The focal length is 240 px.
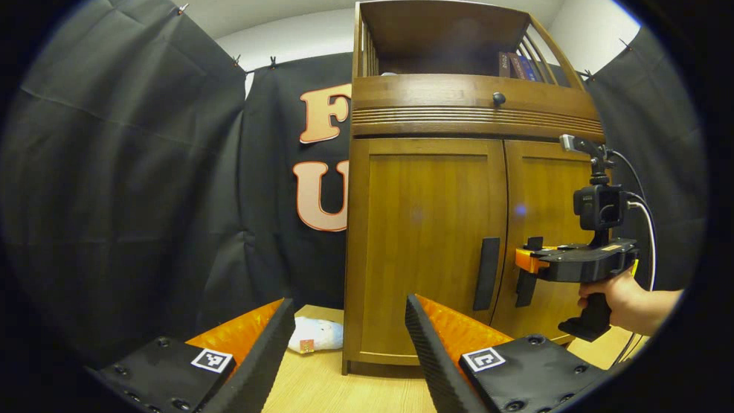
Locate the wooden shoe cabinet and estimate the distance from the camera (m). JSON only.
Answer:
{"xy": [425, 219], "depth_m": 0.397}

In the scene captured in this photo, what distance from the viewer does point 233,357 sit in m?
0.069

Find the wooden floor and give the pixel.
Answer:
[350, 405]

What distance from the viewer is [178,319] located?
56.0 centimetres

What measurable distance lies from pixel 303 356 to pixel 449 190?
61.2 centimetres

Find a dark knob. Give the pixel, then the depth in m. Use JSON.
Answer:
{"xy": [499, 98], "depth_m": 0.352}

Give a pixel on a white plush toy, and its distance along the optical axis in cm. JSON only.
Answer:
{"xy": [317, 334], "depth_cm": 55.6}

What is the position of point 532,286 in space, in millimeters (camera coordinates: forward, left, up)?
(323, -295, -163)

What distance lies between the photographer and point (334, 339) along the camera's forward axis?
0.568m

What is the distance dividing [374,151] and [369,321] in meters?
0.359

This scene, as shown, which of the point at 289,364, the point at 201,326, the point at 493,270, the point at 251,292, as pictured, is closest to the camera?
the point at 493,270

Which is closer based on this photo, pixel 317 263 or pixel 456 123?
pixel 456 123

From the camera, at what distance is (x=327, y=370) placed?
469 mm

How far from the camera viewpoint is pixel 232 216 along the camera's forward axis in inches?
34.85

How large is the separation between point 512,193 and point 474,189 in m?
0.076

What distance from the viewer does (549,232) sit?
34.7cm

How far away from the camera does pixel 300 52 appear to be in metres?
1.063

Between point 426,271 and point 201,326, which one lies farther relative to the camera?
point 201,326

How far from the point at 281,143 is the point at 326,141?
0.237m

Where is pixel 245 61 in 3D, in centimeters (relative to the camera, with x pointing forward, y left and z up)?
(106.6, 73.4, 101.3)

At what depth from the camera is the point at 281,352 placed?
0.345 feet
